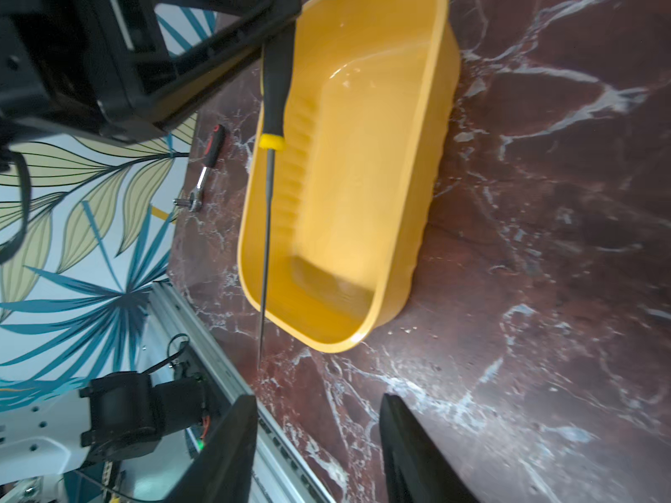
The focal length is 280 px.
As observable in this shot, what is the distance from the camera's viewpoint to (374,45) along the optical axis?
25.1 centimetres

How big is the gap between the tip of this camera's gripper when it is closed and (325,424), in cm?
20.9

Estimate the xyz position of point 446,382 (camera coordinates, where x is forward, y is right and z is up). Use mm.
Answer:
(207, 78, -87)

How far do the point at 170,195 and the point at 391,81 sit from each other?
1.733ft

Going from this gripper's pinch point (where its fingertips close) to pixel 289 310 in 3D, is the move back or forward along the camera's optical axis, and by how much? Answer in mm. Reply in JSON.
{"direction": "forward", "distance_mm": 140}

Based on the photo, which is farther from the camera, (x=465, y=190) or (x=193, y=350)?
(x=193, y=350)

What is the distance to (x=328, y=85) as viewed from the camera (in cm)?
28.6

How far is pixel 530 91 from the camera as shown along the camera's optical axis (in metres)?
0.186

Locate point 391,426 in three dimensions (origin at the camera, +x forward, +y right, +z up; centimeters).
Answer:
(8.4, 1.6, -4.8)

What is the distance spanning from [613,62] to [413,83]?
0.382 ft

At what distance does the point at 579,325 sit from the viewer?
6.53 inches

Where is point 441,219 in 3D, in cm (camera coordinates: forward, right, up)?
(21.6, 7.8, 2.2)

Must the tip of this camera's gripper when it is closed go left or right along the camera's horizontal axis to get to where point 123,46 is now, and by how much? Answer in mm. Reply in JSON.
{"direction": "left", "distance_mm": 62}

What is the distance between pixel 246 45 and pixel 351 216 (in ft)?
0.550

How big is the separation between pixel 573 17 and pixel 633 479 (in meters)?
0.235

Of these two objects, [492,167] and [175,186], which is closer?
[492,167]

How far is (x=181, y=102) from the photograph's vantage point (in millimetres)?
106

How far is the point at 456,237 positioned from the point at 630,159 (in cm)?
9.1

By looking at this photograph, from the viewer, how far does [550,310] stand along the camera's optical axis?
174 mm

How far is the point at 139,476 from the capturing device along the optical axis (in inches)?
22.75

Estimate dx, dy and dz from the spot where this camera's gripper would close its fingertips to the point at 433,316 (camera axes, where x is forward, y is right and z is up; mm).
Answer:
(120, 78, 5)

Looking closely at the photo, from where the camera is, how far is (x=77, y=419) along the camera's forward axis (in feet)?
0.910

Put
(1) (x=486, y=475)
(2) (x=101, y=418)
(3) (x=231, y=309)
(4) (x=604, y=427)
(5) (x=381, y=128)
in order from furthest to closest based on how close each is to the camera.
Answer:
(3) (x=231, y=309)
(2) (x=101, y=418)
(5) (x=381, y=128)
(1) (x=486, y=475)
(4) (x=604, y=427)

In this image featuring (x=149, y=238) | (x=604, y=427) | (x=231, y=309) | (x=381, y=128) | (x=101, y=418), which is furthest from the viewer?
(x=149, y=238)

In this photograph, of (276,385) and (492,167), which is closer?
(492,167)

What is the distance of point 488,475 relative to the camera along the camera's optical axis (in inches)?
7.42

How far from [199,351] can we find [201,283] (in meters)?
0.100
